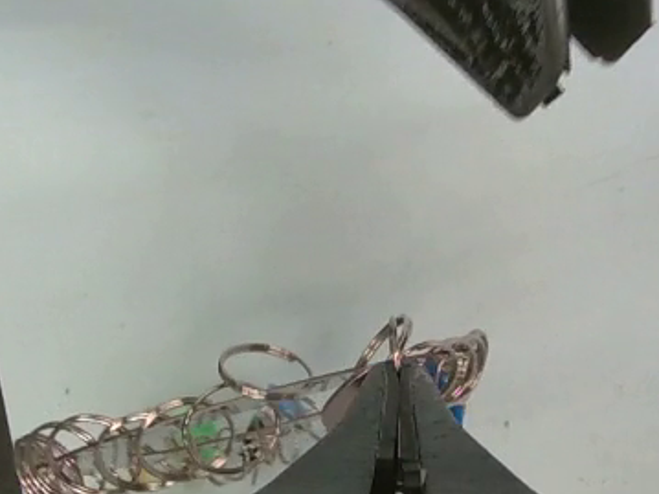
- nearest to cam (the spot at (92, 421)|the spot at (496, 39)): the spot at (496, 39)
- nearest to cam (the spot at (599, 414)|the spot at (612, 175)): the spot at (599, 414)
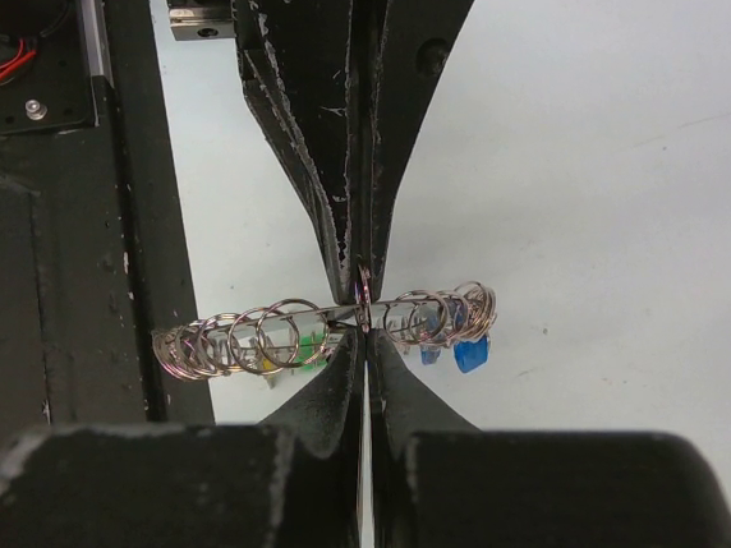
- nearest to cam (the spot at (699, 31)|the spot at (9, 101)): the spot at (9, 101)
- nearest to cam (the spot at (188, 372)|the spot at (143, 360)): the spot at (188, 372)
